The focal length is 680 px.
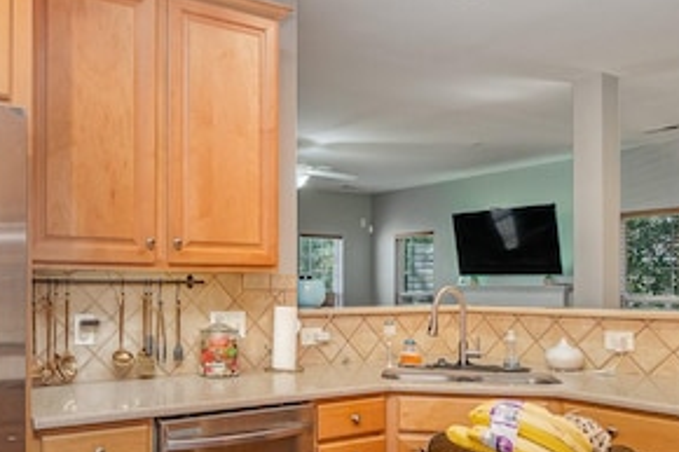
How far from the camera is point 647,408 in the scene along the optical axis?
7.70 feet

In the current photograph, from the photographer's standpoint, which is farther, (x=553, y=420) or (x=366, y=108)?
(x=366, y=108)

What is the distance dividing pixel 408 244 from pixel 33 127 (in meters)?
7.83

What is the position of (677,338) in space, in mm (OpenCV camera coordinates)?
(1359, 472, 2925)

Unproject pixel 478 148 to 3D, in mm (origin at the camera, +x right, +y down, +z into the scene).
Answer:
(1324, -732, 7006)

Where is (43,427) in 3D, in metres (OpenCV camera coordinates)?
(-0.84, 0.57, 1.80)

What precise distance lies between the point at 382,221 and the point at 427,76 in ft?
18.3

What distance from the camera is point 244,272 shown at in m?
2.81

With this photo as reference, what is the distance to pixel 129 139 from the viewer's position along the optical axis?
2.38 m

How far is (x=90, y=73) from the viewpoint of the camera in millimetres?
2304

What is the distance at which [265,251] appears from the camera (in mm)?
2706

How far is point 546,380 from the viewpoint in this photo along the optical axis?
2759 millimetres

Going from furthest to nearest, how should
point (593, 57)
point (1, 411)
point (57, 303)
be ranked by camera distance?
1. point (593, 57)
2. point (57, 303)
3. point (1, 411)

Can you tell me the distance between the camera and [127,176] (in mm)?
2358

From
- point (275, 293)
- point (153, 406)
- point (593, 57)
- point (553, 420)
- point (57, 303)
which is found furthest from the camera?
point (593, 57)

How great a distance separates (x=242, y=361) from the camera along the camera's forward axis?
9.30 feet

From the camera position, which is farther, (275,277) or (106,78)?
(275,277)

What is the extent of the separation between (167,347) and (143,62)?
3.63 feet

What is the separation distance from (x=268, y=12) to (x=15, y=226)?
1477mm

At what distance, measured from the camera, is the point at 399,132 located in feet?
20.4

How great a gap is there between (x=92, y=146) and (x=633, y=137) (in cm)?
549

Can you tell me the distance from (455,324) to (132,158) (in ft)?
6.29

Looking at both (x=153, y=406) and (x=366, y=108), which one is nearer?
(x=153, y=406)
